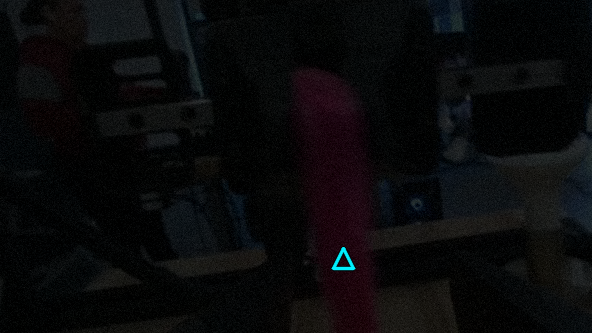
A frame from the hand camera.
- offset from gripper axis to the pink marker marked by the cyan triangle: left: 0.9 centimeters and up: 1.6 centimeters
